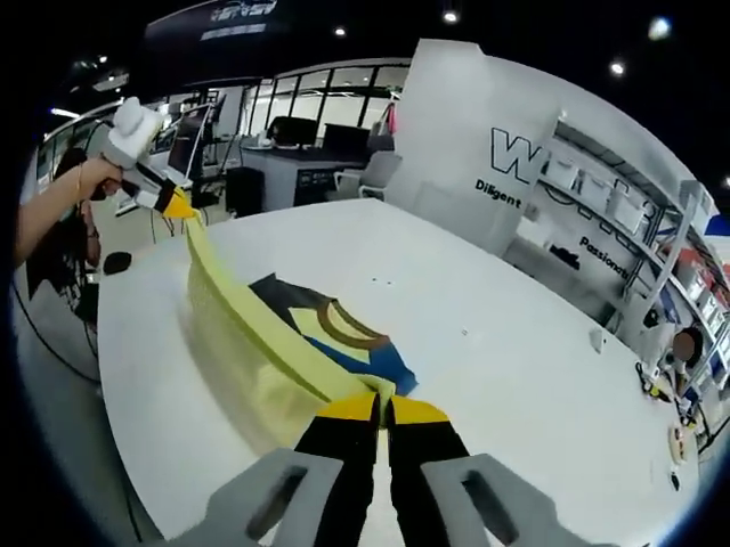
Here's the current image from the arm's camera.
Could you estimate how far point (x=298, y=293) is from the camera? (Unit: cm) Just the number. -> 42.6
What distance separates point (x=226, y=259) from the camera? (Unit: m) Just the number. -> 0.465
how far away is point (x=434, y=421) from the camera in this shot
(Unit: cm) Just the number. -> 8.2
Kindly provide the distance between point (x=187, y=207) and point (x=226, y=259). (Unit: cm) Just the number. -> 24.2
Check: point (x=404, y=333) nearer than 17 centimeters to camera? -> nope
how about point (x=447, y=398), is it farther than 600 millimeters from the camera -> nope
